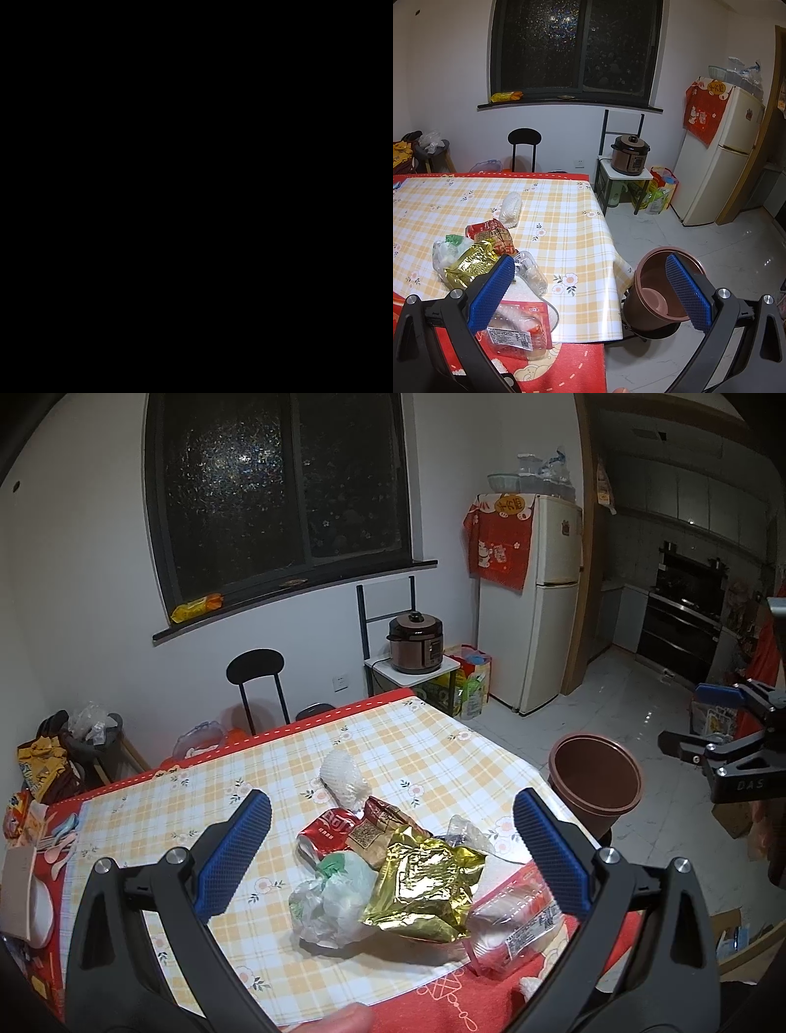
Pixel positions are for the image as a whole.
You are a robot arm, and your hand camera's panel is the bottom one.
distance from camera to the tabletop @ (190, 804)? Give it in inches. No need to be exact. 21 in
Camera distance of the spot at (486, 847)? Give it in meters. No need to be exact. 0.38 m
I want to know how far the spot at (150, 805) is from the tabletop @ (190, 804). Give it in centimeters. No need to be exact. 13 cm
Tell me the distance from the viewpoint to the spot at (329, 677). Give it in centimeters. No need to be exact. 168 cm
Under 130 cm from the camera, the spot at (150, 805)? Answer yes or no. Yes
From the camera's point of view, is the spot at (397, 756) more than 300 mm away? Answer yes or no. Yes
